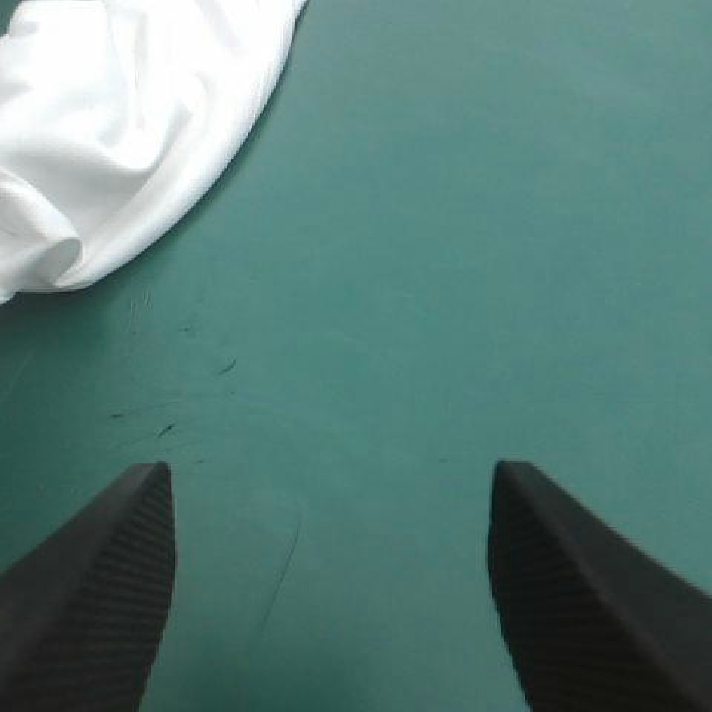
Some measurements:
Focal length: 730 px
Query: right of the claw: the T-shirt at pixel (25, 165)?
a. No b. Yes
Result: a
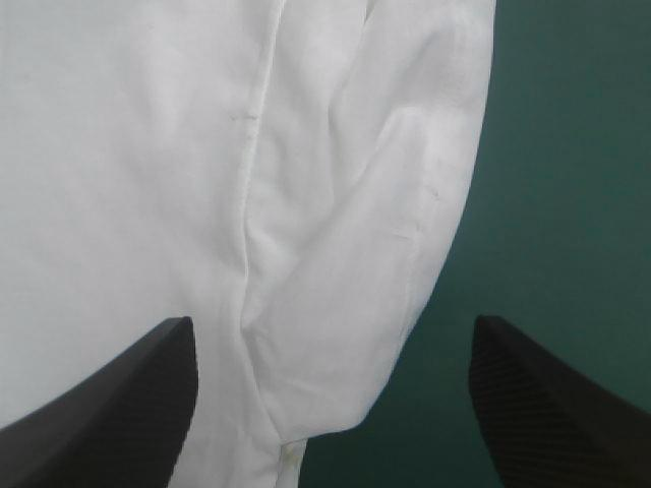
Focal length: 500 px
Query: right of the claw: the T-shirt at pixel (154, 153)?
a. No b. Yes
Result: a
